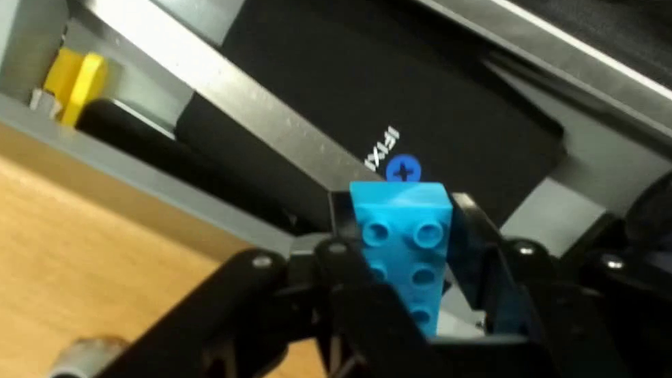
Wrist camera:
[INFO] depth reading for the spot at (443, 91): 32.4 cm
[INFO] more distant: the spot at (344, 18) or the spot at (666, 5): the spot at (666, 5)
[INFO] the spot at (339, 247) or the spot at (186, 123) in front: the spot at (339, 247)
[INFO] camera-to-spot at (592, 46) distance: 25.4 cm
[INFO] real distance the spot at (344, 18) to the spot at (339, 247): 22.4 cm
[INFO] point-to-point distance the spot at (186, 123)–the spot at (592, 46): 24.3 cm
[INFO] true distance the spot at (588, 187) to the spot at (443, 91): 12.6 cm
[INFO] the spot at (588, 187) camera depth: 35.4 cm
